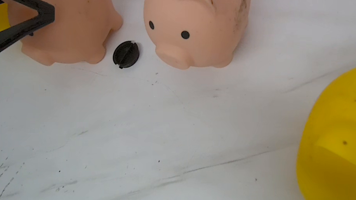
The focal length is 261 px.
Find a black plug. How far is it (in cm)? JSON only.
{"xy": [126, 54], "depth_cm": 32.9}
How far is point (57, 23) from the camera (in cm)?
26.6
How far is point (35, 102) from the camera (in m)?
0.342
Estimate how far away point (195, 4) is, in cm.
20.9
